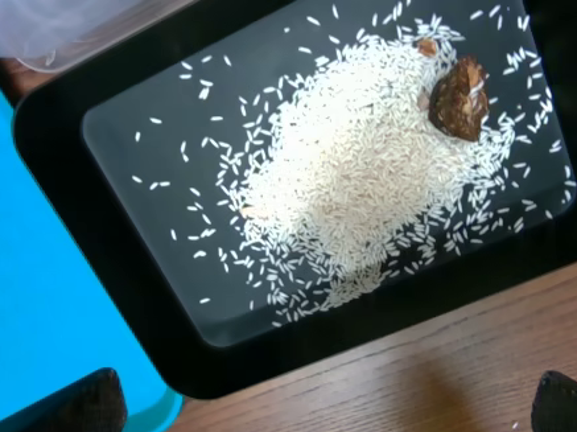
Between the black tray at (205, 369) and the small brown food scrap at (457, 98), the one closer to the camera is the small brown food scrap.
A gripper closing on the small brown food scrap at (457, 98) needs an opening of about 1.1 in.
